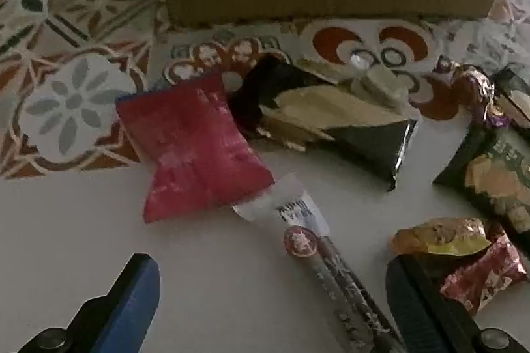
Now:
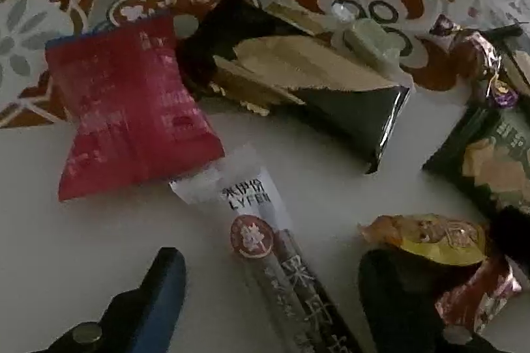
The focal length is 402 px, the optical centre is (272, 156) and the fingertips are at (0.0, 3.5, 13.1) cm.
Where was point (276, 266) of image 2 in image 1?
[320, 262]
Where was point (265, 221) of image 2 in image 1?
[310, 229]
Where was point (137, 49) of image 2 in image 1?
[197, 103]
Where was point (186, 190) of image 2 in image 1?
[246, 211]
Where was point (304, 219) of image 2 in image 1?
[340, 228]
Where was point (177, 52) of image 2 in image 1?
[229, 104]
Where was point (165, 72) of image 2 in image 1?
[222, 120]
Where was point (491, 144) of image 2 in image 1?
[488, 159]
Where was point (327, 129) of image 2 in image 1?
[353, 158]
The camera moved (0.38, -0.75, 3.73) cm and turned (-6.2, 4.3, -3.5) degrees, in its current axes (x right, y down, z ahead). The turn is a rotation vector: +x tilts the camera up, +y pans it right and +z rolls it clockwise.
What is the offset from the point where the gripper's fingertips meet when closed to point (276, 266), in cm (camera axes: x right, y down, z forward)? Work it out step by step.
In image 1: (320, 262)
Lens distortion: small
Corrected for the turn = (320, 262) rotated by (6.2, -4.3, 3.5) degrees = (284, 218)
Parallax in y = 218 - 266 = -48 px
Pixels from centre = 218 - 156 = 62 px
Depth = (focal length · move down - pixels from centre · move ahead) / parallax = (402 · (-0.75) - 62 · 3.73) / (-48) = (-301.5 - 231.26) / (-48) = -532.76 / (-48) = 11.1 cm
Right of the camera = (x - centre x) · depth / focal length = (276 - 272) · 11.1 / 402 = 0.1 cm
Down from the camera = (y - centre y) · depth / focal length = (266 - 156) · 11.1 / 402 = 3.0 cm
From the fingertips = (right, down, depth) - fingertips = (0.1, 3.0, 11.1) - (0.0, 3.5, 13.1) = (0.1, -0.5, -2.0) cm
If I closed now, would that point be between the fingertips? yes
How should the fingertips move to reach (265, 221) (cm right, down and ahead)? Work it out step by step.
In image 1: (310, 229)
Lens distortion: small
Corrected for the turn = (310, 229) rotated by (6.2, -4.3, 3.5) degrees = (276, 186)
Parallax in y = 186 - 221 = -35 px
Pixels from centre = 186 - 156 = 30 px
Depth = (focal length · move down - pixels from centre · move ahead) / parallax = (402 · (-0.75) - 30 · 3.73) / (-35) = (-301.5 - 111.9) / (-35) = -413.4 / (-35) = 11.8 cm
Right of the camera = (x - centre x) · depth / focal length = (265 - 272) · 11.8 / 402 = -0.2 cm
Down from the camera = (y - centre y) · depth / focal length = (221 - 156) · 11.8 / 402 = 1.9 cm
From the fingertips = (right, down, depth) - fingertips = (-0.2, 1.9, 11.8) - (0.0, 3.5, 13.1) = (-0.2, -1.6, -1.3) cm
If I closed now, would that point be between the fingertips? no
